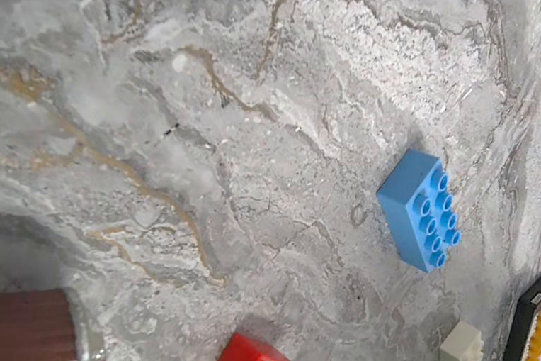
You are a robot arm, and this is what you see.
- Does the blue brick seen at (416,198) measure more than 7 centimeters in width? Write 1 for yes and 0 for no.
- 0
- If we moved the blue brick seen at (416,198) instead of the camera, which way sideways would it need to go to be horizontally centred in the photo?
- Left.
